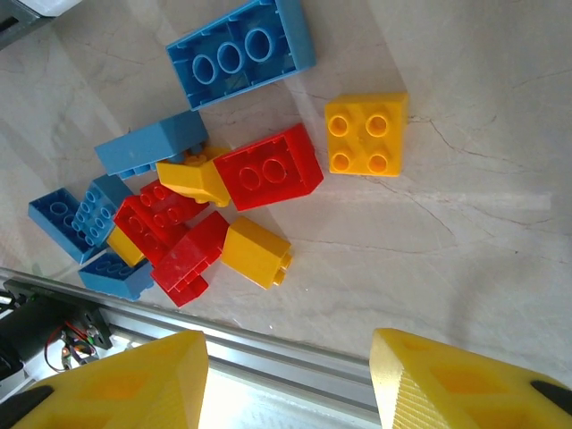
Query: gripper needs to close in on the blue lego at (x=259, y=44) — up or down in the frame?
Result: up
Query: how far and which way, in camera directions (left/right, up/down, forward/back), is the blue lego at (x=259, y=44) from the yellow lego at (x=255, y=252)? Measure in cm.
Result: right: 0.7 centimeters, then up: 9.6 centimeters, then back: 6.6 centimeters
Query: In the camera image, which side of the yellow brick at (x=195, y=179) is the hand on: right or left?
Result: right
Query: What camera-frame translation would place the red lego at (x=271, y=170) exactly where the blue lego at (x=259, y=44) is (left/right, up/down, forward/back)? Measure in cm.
Result: left: 0.4 centimeters, then up: 5.1 centimeters, then back: 2.5 centimeters
